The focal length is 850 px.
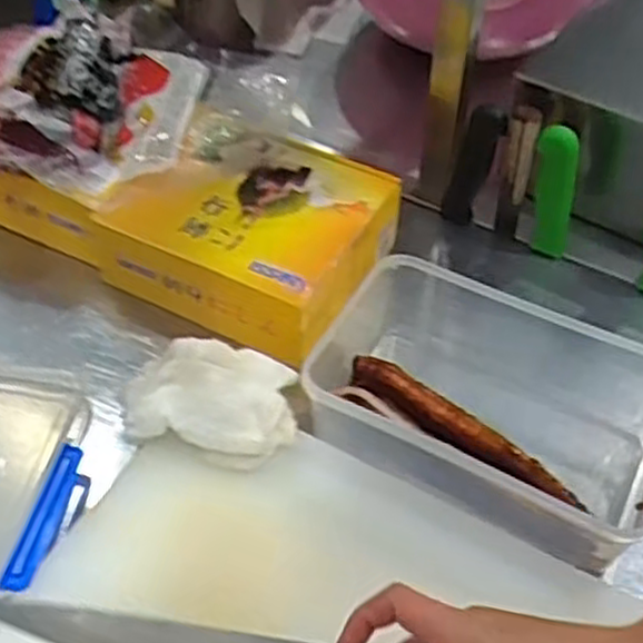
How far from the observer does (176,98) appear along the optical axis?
779 mm

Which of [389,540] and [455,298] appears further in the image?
[455,298]

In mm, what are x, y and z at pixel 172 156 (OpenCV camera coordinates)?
(-132, -147, 749)

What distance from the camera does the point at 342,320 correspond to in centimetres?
71.3

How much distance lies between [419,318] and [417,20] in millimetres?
365

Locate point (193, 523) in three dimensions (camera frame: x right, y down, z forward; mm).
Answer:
(-88, 139, 589)

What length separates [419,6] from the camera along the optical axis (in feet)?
2.808

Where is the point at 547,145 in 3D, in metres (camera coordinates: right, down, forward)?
(0.193, -0.151, 0.730)

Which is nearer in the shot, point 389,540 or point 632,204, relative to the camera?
point 389,540

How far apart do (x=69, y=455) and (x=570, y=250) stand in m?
0.477

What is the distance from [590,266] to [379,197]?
0.690 feet

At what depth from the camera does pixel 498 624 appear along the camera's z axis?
0.436 m

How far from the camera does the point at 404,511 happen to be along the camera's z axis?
59.2 centimetres

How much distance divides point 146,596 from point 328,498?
0.451 ft

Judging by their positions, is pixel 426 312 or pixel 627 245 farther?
pixel 627 245

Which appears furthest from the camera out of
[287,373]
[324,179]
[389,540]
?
[324,179]

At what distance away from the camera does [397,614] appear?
1.497 ft

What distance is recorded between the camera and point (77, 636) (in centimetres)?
44.1

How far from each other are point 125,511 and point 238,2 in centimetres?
60.3

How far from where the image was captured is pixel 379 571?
1.904ft

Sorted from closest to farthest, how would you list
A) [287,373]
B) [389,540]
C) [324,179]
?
[389,540]
[287,373]
[324,179]

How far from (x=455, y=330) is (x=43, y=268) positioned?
15.39 inches

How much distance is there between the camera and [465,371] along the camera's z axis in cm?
70.8
